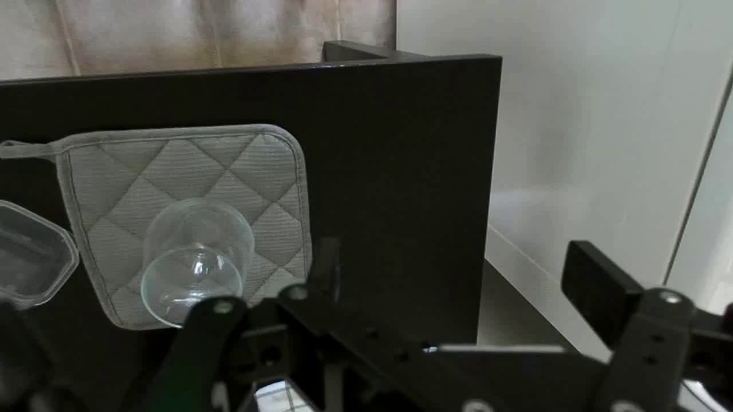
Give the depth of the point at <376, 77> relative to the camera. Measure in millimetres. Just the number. 397
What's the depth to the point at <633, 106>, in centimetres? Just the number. 44.5
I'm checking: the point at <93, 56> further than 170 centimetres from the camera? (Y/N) N
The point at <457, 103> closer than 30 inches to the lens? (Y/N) Y
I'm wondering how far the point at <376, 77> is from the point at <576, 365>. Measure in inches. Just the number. 13.6
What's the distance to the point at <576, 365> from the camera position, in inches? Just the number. 3.6
